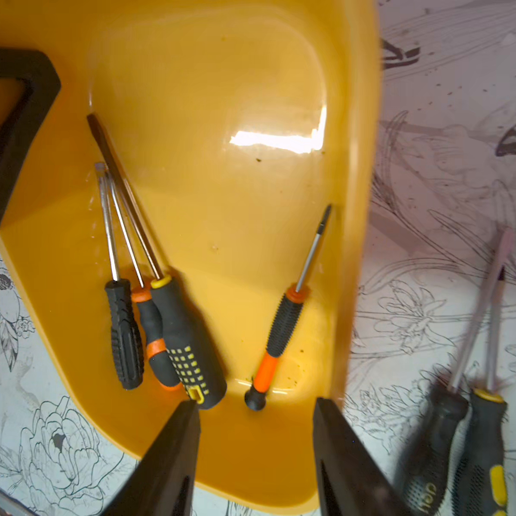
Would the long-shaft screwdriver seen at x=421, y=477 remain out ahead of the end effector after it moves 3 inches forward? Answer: no
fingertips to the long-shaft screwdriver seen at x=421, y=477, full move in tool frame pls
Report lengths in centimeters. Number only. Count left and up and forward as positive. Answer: -9.9, -10.2, 3.8
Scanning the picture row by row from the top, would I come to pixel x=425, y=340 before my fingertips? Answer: yes
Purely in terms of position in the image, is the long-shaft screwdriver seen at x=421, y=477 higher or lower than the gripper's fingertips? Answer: lower
